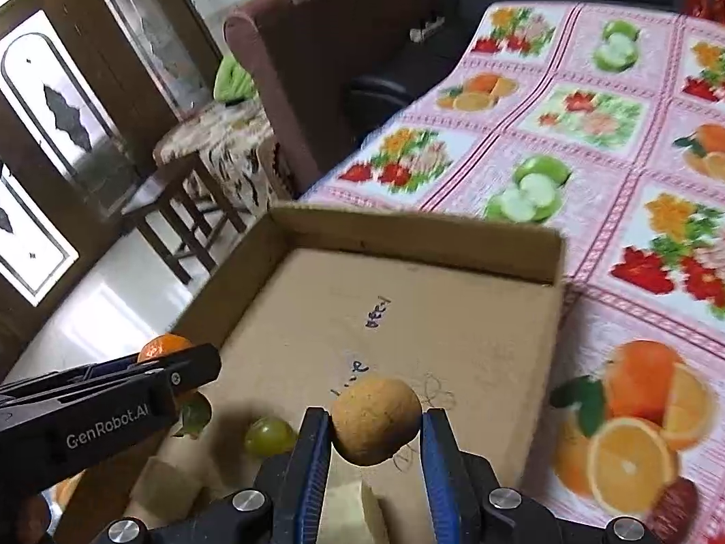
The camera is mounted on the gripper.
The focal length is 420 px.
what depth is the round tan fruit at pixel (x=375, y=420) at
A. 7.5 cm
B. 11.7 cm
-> B
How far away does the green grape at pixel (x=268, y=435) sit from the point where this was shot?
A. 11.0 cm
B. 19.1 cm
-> B
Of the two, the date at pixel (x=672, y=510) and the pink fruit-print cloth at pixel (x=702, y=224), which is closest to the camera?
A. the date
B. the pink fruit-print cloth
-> A
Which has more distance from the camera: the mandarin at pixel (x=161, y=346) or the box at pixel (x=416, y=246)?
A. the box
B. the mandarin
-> A
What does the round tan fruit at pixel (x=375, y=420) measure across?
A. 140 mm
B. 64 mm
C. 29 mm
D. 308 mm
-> C
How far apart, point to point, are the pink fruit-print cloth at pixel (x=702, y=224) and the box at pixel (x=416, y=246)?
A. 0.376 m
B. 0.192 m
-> B
